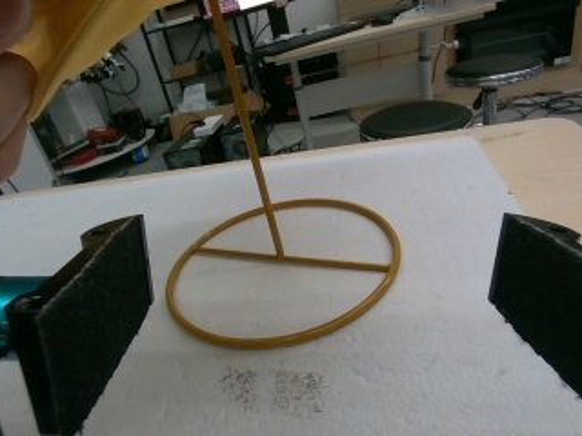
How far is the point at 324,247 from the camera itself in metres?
0.276

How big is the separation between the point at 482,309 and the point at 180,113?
2664 millimetres

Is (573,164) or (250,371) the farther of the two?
(573,164)

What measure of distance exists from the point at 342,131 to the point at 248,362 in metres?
2.427

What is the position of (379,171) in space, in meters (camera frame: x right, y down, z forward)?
(0.081, -0.043, 0.367)

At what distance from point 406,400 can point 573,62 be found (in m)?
2.716

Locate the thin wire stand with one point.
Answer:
[282,271]

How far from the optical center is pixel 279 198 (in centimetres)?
36.0

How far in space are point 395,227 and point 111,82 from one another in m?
3.421

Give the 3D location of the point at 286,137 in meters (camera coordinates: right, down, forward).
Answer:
(-0.032, -0.532, 2.600)

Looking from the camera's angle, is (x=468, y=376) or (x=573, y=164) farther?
(x=573, y=164)

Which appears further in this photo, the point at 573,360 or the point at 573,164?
the point at 573,164

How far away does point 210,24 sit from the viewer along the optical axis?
3.052 m

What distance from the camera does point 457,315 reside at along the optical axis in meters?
0.200

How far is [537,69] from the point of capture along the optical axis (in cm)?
135.3

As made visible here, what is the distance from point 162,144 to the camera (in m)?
3.142

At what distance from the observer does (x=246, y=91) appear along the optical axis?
2.793m

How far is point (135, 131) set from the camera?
2962 millimetres
